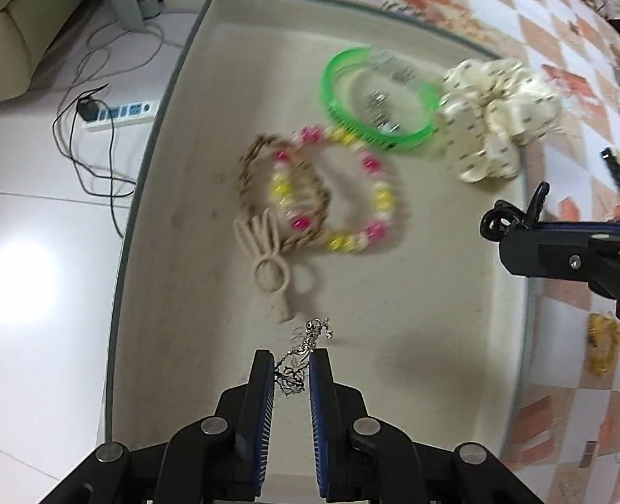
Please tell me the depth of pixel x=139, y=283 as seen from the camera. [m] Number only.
0.152
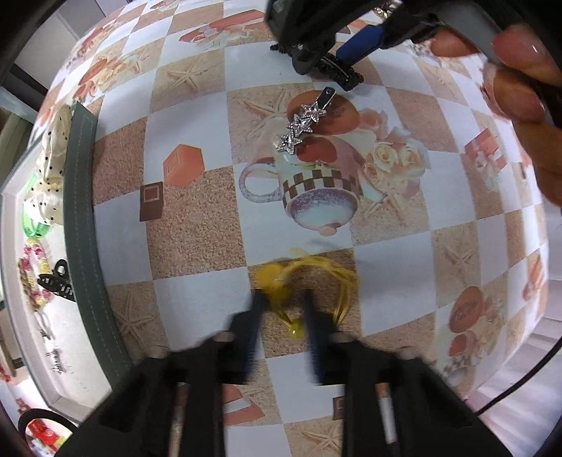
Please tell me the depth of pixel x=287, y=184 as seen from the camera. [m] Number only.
0.130
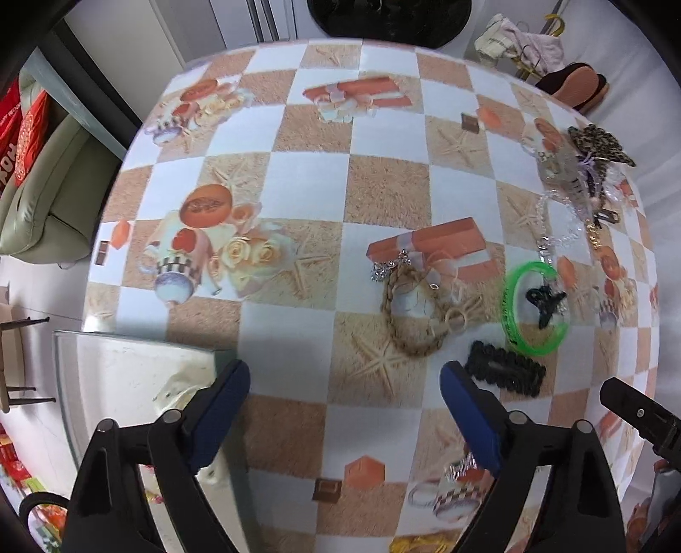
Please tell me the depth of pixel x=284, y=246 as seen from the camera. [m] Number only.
0.183
